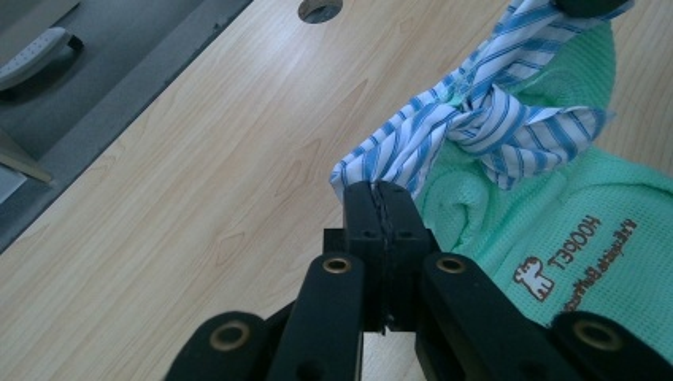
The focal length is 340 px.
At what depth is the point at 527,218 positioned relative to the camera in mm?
204

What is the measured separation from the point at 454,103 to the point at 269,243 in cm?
18.9

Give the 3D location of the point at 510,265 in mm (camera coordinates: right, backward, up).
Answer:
(107, -208, -46)

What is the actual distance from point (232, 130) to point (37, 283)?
8.08 inches

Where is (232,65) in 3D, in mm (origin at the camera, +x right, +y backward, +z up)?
(-104, -347, 126)

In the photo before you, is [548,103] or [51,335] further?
[51,335]

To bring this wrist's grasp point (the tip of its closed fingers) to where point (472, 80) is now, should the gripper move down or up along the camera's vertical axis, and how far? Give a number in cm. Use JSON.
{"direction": "up", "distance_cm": 3.9}

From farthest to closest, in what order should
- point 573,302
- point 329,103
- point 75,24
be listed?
point 75,24 > point 329,103 > point 573,302

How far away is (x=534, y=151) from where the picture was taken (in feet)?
0.36

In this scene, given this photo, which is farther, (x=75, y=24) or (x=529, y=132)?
(x=75, y=24)

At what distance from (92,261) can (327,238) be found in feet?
0.91

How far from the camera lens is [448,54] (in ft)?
0.98

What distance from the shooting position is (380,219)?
0.09m

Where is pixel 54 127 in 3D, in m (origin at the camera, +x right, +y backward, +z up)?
(-0.955, -1.161, 0.212)

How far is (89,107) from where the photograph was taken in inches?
45.94

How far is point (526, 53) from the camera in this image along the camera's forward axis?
0.339ft

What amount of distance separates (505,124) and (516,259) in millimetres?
140

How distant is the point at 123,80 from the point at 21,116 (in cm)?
40.2

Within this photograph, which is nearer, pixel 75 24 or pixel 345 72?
pixel 345 72

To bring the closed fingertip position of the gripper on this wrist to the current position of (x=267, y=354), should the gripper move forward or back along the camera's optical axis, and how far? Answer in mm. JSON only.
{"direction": "back", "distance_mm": 55}

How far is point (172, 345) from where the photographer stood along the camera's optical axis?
23.9 cm

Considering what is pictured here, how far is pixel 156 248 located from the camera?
0.28 m

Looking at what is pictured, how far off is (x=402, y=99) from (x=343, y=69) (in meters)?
0.07

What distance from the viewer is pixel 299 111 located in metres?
0.30

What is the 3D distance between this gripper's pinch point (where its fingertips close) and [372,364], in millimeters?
141

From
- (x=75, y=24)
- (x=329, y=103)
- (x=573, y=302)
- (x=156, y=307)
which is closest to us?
(x=573, y=302)

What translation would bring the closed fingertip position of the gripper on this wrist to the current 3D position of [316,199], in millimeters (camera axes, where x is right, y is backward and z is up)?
(-25, -152, -1)
